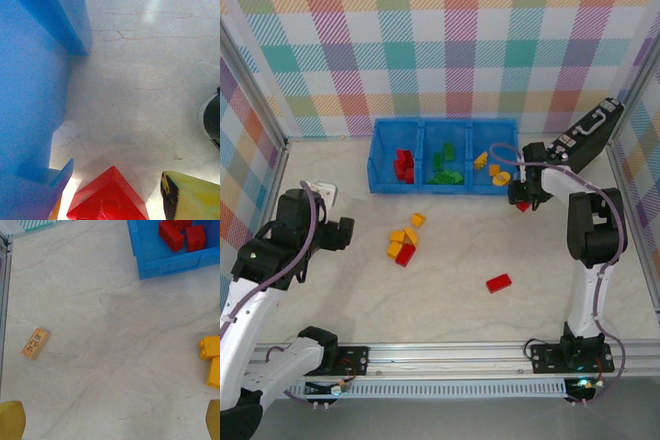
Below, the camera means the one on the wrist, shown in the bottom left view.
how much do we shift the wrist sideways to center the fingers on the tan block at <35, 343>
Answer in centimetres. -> left by 15.4
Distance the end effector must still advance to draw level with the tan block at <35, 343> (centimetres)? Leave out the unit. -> 29.4
